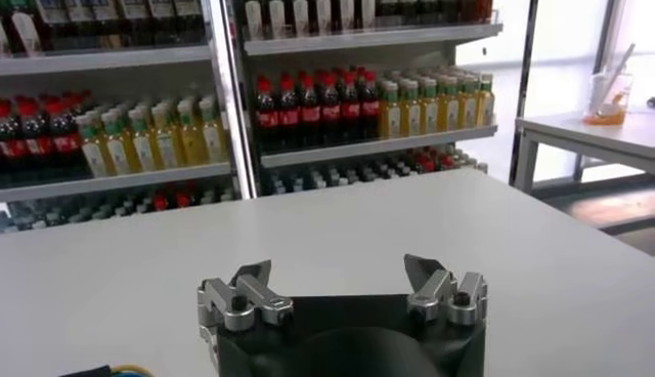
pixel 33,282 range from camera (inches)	17.0
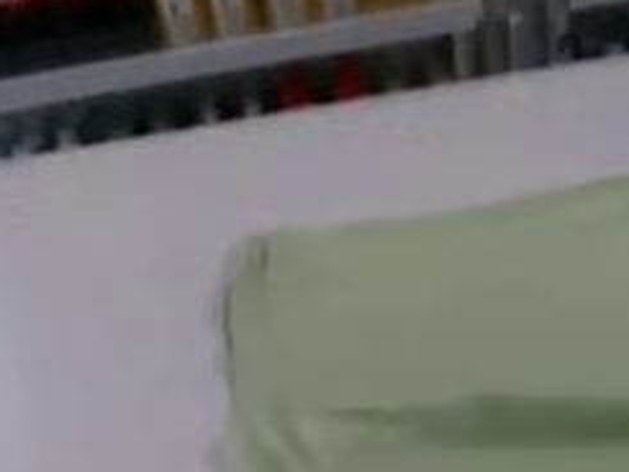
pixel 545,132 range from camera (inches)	22.6
